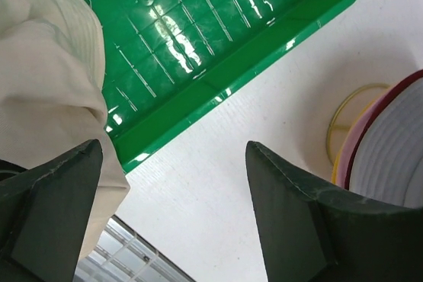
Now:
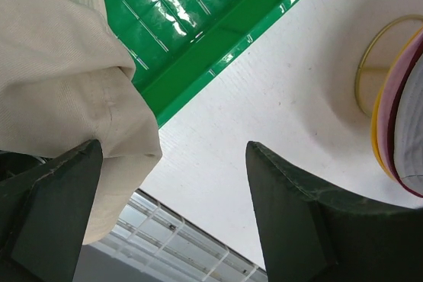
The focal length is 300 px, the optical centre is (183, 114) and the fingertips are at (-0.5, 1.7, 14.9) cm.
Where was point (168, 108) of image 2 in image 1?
[150, 146]
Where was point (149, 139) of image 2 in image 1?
[118, 176]
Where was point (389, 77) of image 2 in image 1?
[350, 132]
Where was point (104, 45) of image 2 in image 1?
[84, 88]
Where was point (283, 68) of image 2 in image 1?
[260, 120]
